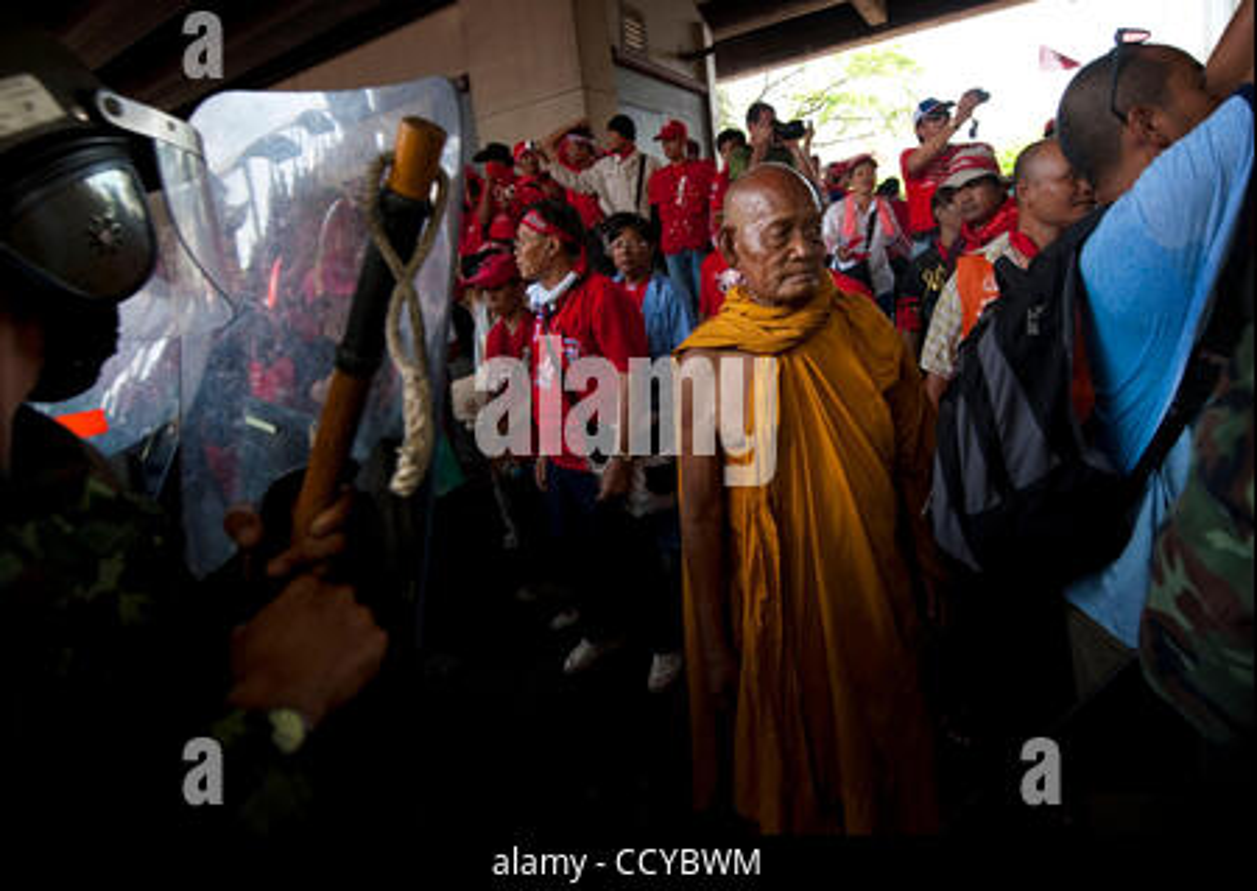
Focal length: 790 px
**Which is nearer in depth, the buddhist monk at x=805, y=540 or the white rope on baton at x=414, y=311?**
Pretty sure it's the white rope on baton.

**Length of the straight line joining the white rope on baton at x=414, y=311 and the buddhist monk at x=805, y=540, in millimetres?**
I'd say 855 mm.

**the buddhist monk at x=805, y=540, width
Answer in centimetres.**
I'd put it at 43.1 cm.

